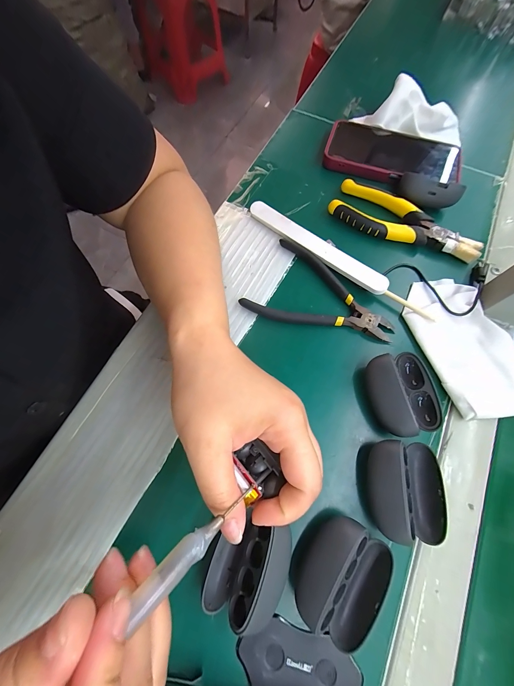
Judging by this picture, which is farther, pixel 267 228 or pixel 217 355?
pixel 267 228

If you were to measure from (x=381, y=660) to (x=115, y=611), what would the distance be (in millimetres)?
198

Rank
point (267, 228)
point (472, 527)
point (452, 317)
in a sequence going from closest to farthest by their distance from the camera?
point (472, 527) → point (452, 317) → point (267, 228)

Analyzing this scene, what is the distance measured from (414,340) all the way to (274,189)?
0.791ft

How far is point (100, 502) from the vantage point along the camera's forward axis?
0.692 ft

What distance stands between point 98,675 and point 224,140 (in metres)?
1.85

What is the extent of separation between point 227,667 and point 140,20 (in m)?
2.19

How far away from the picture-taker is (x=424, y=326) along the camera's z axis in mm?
267

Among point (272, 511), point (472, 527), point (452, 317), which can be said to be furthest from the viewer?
point (452, 317)

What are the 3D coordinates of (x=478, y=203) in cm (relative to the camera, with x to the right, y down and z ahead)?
(27.2, -17.1, 33.7)

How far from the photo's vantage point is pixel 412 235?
29.7cm

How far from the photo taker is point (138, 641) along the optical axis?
11.2 centimetres

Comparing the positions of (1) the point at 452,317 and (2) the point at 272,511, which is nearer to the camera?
(2) the point at 272,511

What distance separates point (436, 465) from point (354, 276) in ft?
0.60

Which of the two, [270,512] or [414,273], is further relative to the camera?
[414,273]

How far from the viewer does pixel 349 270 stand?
0.930 ft

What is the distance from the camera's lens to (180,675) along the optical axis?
0.583 feet

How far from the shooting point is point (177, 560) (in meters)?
0.12

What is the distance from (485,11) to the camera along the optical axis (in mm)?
447

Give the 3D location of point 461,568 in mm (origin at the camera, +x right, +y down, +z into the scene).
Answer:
(153, 168, 205)

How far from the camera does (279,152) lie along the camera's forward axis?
1.195ft

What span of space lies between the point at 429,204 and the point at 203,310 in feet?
1.03

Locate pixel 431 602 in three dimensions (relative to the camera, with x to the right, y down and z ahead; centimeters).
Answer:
(12.6, 18.7, 19.8)
